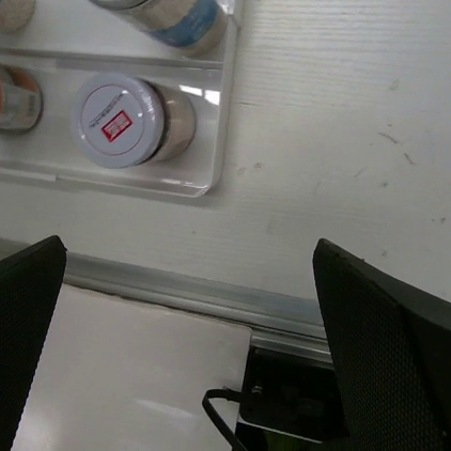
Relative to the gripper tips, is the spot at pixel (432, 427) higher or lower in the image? lower
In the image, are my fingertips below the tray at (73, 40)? yes
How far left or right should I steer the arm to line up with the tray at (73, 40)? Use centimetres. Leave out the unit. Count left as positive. 11
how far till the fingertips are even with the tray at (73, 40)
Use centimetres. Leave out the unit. 26
